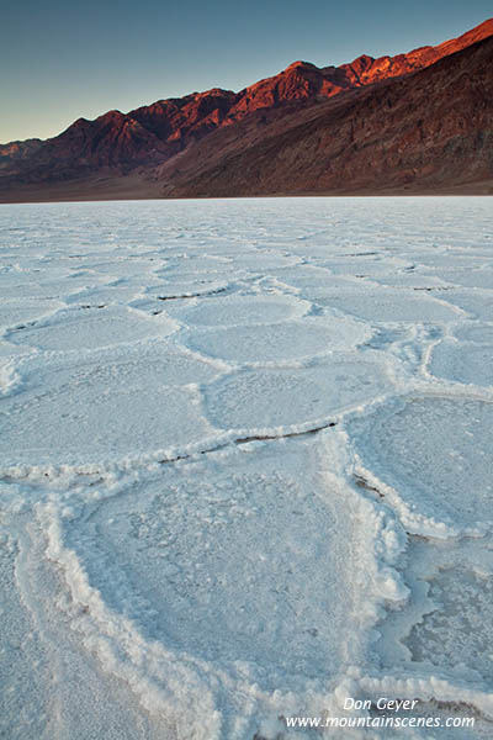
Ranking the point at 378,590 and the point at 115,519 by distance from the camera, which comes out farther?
the point at 115,519

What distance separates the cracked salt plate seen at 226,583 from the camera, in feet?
about 7.8ft

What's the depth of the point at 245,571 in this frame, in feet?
about 8.0ft

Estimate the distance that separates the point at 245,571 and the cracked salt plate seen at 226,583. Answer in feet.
about 0.3ft

